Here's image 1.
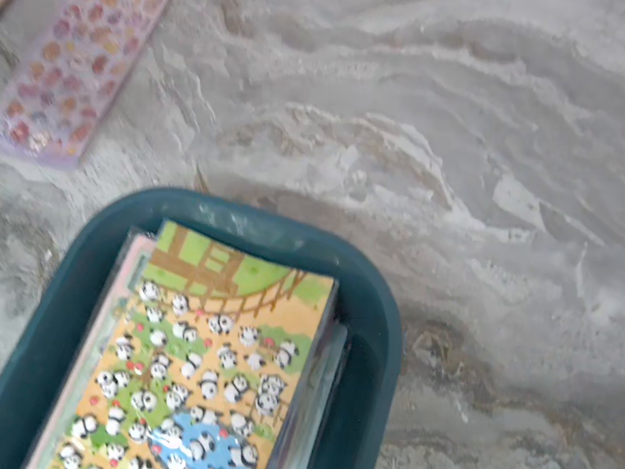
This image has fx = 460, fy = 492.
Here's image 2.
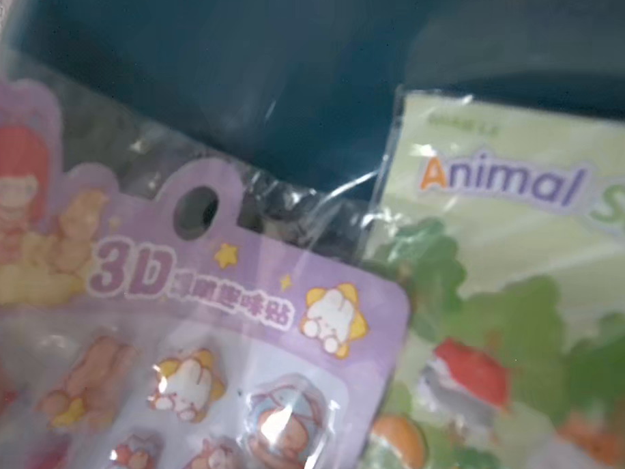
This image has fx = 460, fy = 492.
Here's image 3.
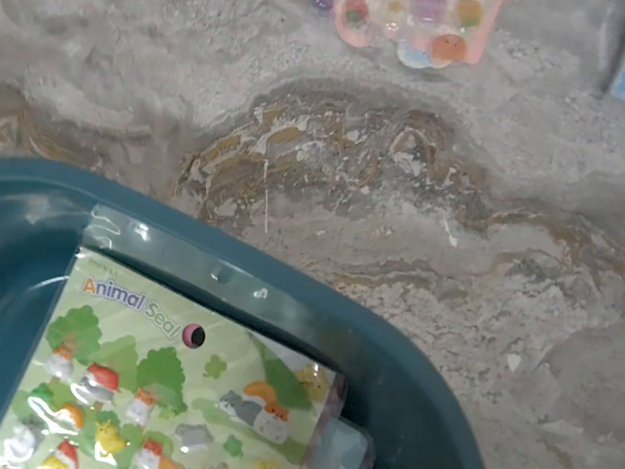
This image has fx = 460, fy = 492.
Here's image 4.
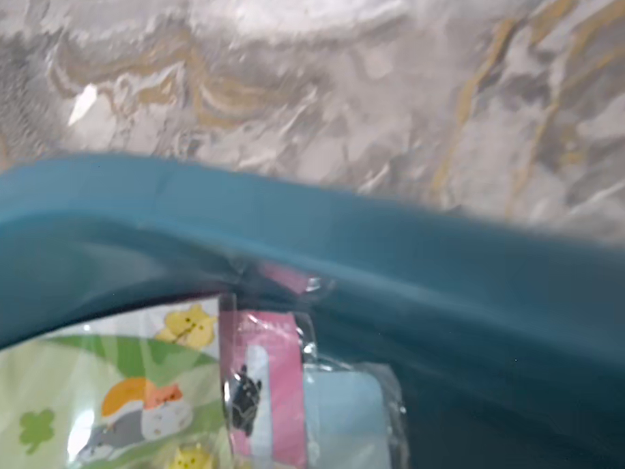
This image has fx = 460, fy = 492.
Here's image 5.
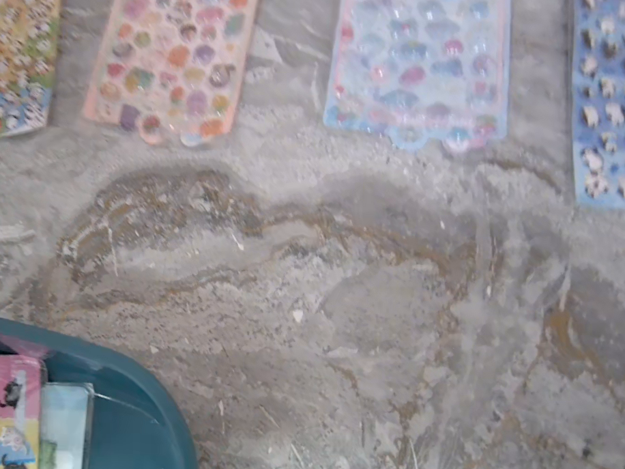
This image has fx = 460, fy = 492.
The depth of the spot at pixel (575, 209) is 276 millimetres.
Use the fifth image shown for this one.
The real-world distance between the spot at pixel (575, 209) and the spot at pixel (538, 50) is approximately 91 millimetres.
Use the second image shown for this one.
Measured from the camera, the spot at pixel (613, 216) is 69 millimetres away.
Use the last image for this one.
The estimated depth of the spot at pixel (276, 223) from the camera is 260 millimetres.
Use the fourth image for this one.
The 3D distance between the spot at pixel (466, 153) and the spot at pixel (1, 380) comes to 104 millimetres.
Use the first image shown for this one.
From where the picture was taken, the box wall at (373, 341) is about 219 millimetres away.
